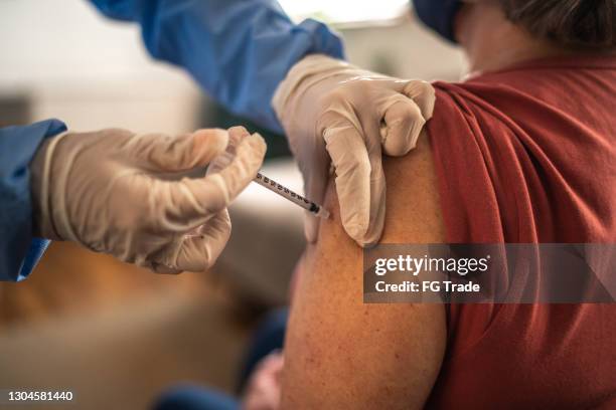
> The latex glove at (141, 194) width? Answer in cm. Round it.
9 cm
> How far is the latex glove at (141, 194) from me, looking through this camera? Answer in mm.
541 mm
